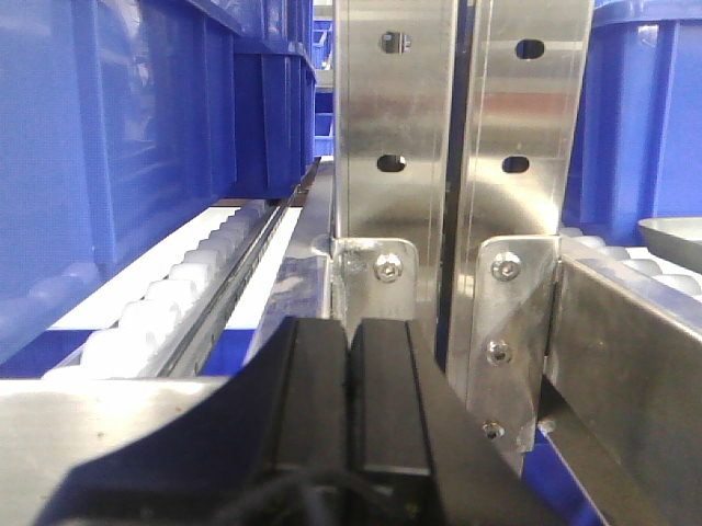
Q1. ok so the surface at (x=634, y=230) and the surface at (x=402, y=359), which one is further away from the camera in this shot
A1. The surface at (x=634, y=230)

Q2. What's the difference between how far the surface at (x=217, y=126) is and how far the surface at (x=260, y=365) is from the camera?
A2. 0.389 meters

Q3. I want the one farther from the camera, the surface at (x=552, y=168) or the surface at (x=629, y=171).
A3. The surface at (x=629, y=171)

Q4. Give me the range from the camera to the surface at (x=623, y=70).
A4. 0.390 meters

